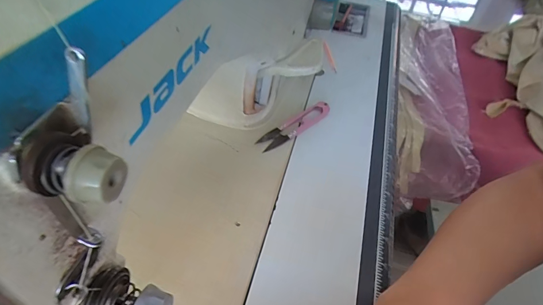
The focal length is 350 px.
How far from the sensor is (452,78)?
77.0 cm

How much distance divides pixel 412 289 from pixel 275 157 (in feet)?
0.58

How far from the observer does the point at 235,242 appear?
299 mm

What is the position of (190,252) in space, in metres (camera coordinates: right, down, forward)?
(-0.067, 0.083, 0.289)

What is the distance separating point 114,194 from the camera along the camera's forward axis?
8.8 cm

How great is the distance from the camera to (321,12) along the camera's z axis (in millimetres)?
352

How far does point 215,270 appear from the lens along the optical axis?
0.912 ft

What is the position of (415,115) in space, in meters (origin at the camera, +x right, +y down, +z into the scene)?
(0.287, -0.074, 0.698)

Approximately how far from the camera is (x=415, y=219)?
0.82 metres

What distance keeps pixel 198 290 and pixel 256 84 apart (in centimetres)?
19.6

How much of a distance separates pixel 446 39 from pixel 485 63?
11.0 cm

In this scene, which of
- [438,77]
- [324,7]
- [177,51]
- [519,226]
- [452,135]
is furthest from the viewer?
[438,77]

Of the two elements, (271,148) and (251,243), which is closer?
(251,243)

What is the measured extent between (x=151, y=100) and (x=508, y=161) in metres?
0.73

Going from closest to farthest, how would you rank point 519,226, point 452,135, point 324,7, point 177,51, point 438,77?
point 177,51 → point 519,226 → point 324,7 → point 452,135 → point 438,77

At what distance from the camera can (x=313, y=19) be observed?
365 mm

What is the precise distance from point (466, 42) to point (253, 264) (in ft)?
2.74

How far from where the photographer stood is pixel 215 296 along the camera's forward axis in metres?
0.26

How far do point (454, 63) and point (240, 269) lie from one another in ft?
2.36

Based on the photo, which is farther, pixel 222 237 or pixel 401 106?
pixel 401 106

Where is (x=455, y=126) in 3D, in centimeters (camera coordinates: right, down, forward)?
(35.7, -5.1, 68.0)

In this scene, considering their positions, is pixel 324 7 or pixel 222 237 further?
pixel 324 7

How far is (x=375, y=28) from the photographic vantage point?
63.4 centimetres
